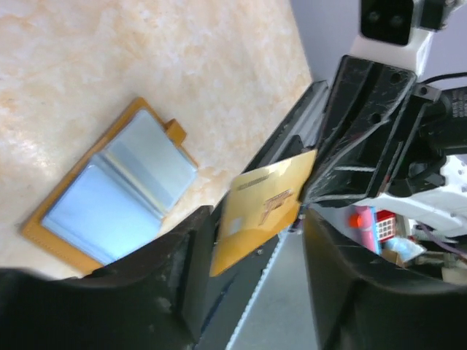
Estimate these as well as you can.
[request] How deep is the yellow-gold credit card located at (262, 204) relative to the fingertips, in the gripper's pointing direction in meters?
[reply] 0.014 m or so.
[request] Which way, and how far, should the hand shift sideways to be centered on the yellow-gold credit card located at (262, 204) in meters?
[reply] 0.004 m to the right to line up with the yellow-gold credit card located at (262, 204).
